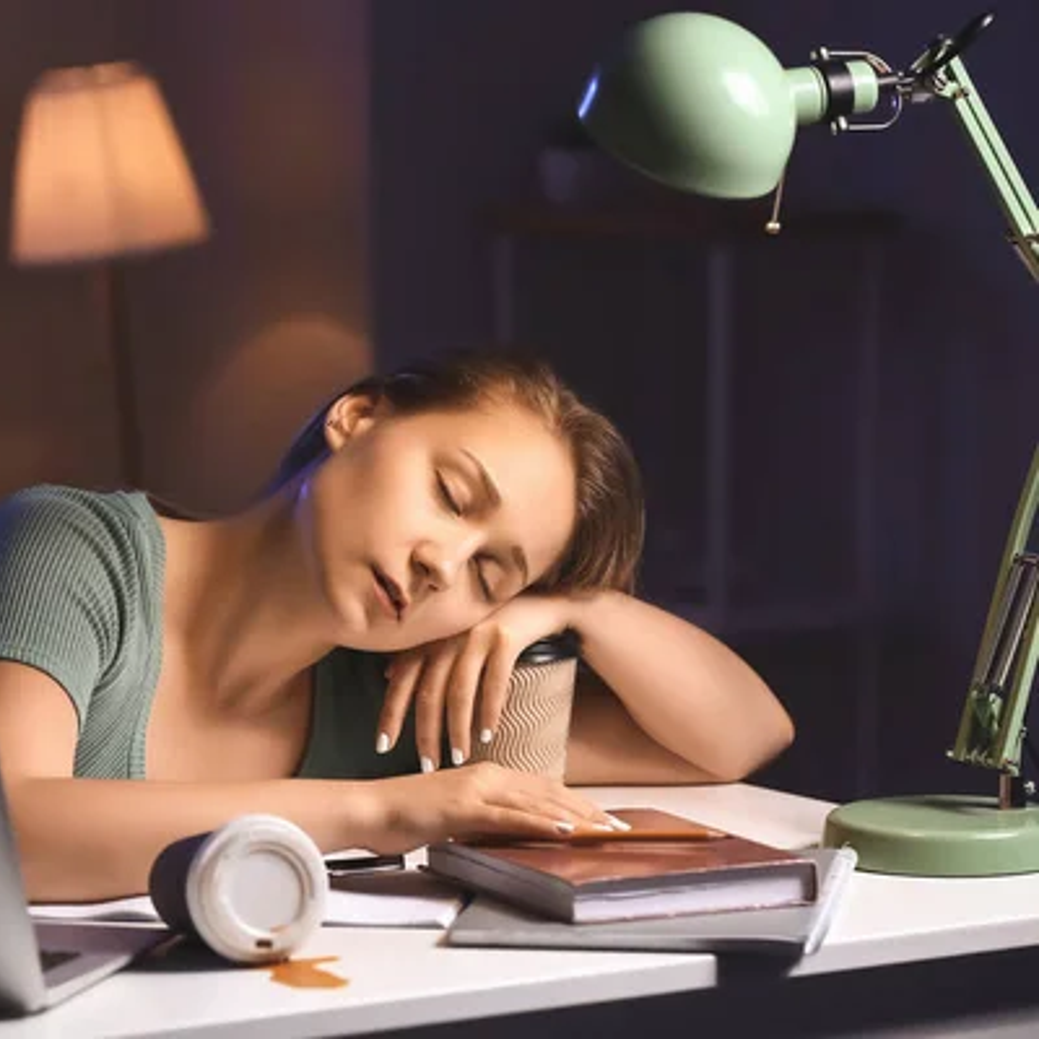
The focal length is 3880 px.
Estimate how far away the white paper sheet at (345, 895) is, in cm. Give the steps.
Edge pixels: (38, 906), (461, 903)
True span ≈ 32.4 cm
Apparent span = √((461 - 38)² + (906 - 903)²) = 423 px
Distance from the camera = focal length · true span / apparent span = 3880 · 32.4 / 423 = 297.2 cm
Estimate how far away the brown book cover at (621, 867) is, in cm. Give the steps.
Edge pixels: (452, 881), (795, 852)
True span ≈ 25.8 cm
Apparent span = √((795 - 452)² + (881 - 852)²) = 344 px
Distance from the camera = focal length · true span / apparent span = 3880 · 25.8 / 344 = 291.0 cm
